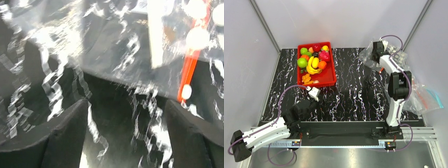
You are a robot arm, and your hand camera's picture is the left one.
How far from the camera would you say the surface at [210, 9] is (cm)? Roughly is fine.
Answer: 26 cm
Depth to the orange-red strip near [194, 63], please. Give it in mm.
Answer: 273 mm
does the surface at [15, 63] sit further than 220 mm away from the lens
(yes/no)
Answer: yes
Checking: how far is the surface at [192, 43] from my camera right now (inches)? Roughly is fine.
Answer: 11 in
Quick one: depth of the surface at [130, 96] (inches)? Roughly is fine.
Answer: 11 in
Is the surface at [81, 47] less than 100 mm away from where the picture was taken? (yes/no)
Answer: no
